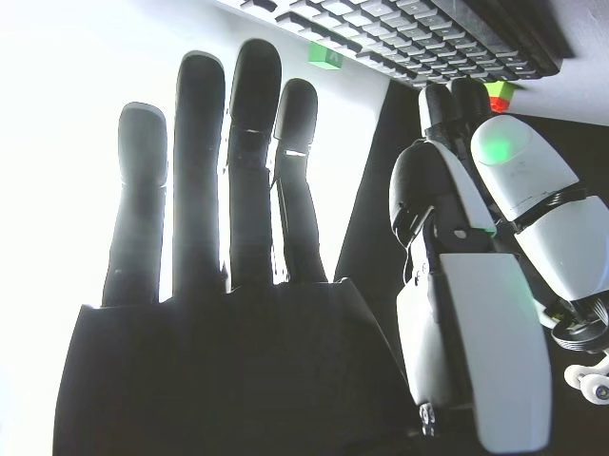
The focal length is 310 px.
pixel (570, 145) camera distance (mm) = 479
